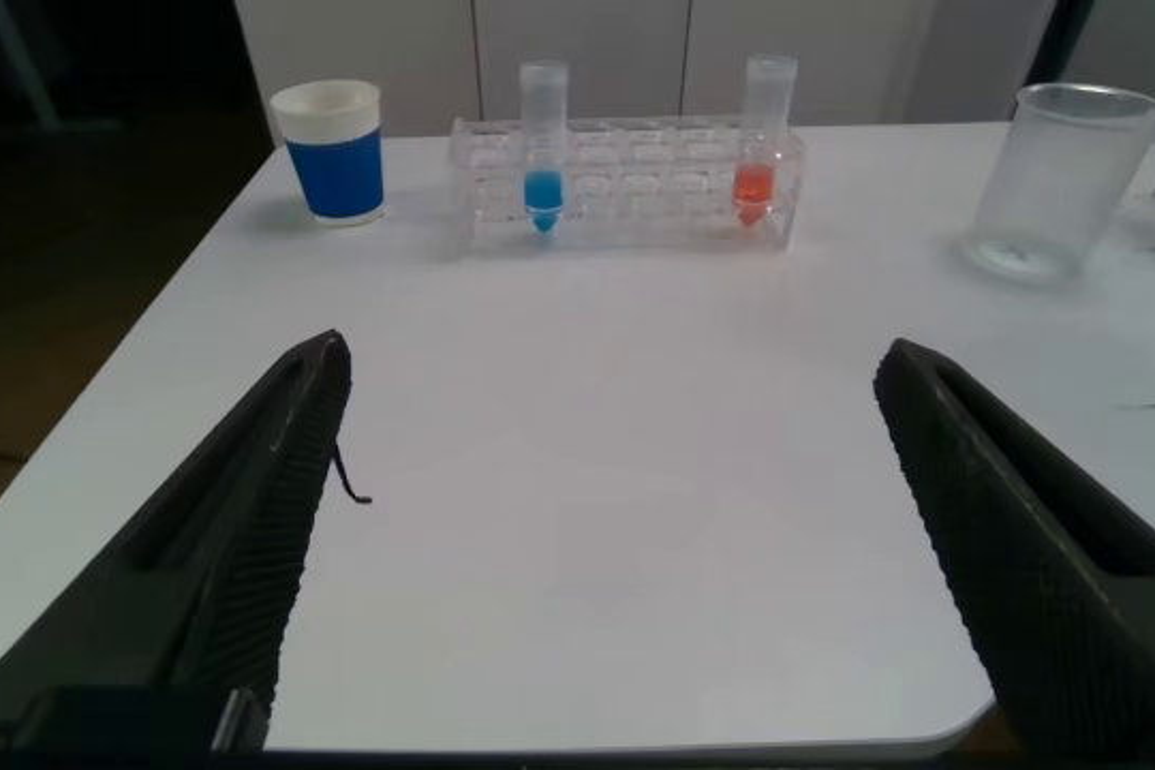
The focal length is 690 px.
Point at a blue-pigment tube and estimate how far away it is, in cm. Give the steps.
Position in the image: (544, 78)
Endpoints: (544, 63), (544, 232)
Apparent size = 232 - 63 = 169 px
Actual size ≈ 11.0 cm
Distance = focal length × actual size / apparent size = 690 × 11.0 / 169 = 44.9 cm
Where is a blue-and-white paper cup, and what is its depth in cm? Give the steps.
Position in the image: (330, 108)
Endpoints: (324, 82), (328, 223)
Apparent size = √((328 - 324)² + (223 - 82)²) = 141 px
Actual size ≈ 10.6 cm
Distance = focal length × actual size / apparent size = 690 × 10.6 / 141 = 51.9 cm
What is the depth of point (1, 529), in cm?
31.4
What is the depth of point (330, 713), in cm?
24.7
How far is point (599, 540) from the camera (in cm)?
30.2
